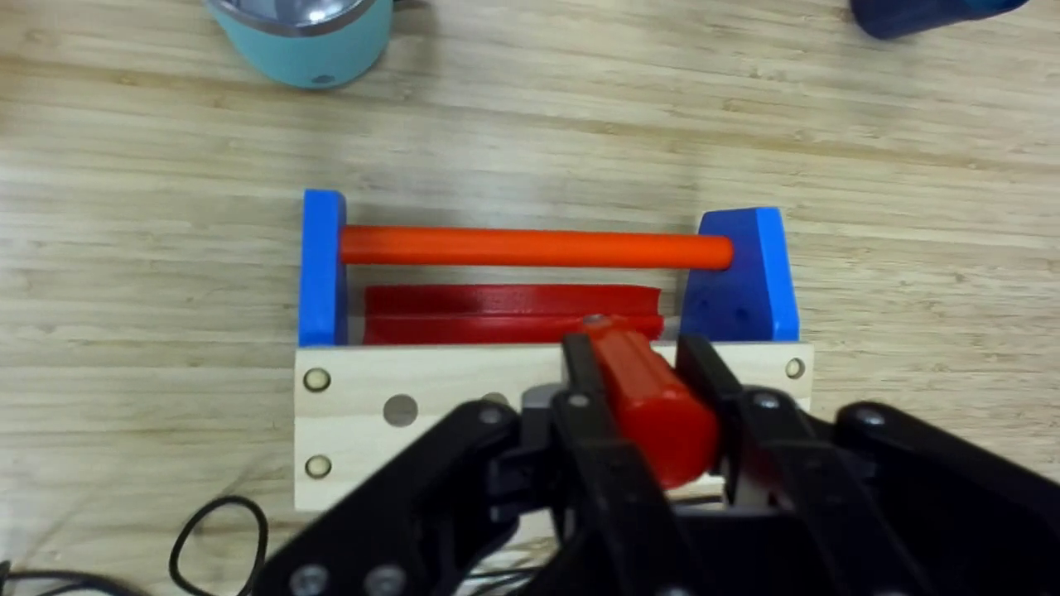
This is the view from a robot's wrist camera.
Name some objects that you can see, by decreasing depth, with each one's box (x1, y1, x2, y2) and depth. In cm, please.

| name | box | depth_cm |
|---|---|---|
| red plastic piece | [364, 285, 663, 345] | 36.9 |
| wooden toy toolbox | [294, 190, 813, 511] | 25.7 |
| red plastic piece | [584, 318, 720, 489] | 13.5 |

